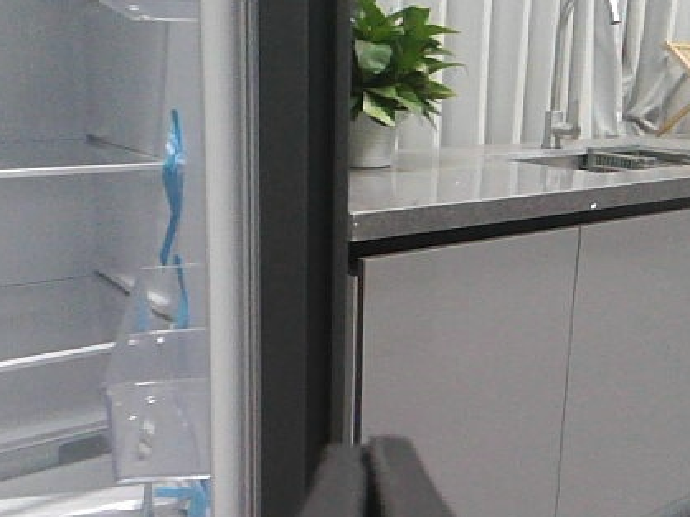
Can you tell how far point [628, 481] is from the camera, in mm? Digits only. 1684
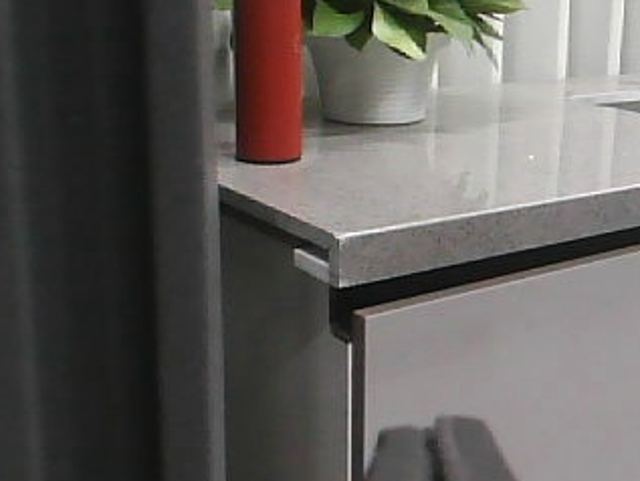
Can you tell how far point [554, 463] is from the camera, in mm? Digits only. 893
